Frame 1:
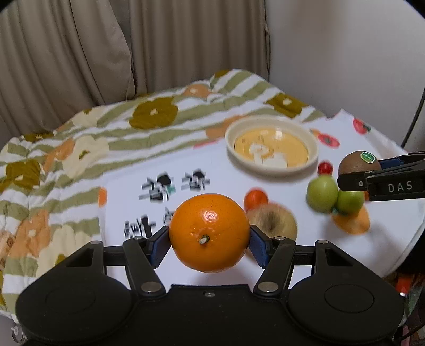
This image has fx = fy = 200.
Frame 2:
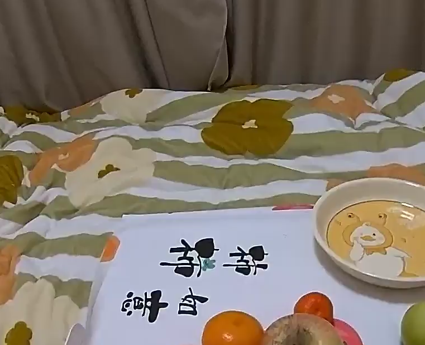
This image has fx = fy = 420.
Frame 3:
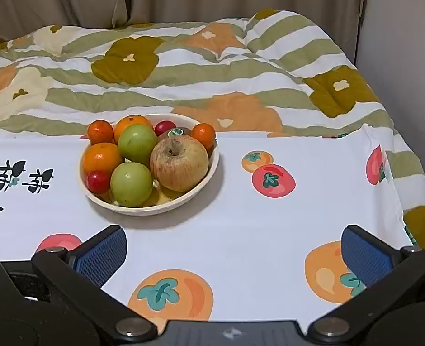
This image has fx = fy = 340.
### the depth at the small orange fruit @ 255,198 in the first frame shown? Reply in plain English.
I'd estimate 28.3 centimetres.

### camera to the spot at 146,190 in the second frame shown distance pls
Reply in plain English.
That's 98.7 centimetres.

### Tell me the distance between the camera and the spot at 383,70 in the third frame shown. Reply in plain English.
About 116.5 centimetres.

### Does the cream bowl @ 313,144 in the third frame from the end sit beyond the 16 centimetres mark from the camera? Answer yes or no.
yes

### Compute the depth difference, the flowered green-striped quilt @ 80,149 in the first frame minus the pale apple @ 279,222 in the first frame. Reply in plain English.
Something like 57.0 centimetres.

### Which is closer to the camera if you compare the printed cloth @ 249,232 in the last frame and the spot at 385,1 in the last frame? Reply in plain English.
The printed cloth @ 249,232 in the last frame, I think.

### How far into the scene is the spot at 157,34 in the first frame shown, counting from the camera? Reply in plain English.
Looks like 95.5 centimetres.

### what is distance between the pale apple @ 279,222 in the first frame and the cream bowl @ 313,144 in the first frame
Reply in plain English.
That's roughly 24.0 centimetres.

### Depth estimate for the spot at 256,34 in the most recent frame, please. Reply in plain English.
I'd say 118.4 centimetres.

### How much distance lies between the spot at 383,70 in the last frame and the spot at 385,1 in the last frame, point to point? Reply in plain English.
27.9 centimetres

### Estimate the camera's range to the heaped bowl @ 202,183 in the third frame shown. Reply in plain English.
41.1 centimetres or so.

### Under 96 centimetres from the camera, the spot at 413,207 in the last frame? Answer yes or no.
yes

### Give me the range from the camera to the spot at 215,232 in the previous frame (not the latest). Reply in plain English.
About 53.8 centimetres.

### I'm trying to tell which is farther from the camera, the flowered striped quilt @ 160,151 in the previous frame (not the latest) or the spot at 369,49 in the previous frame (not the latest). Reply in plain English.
The more distant is the spot at 369,49 in the previous frame (not the latest).

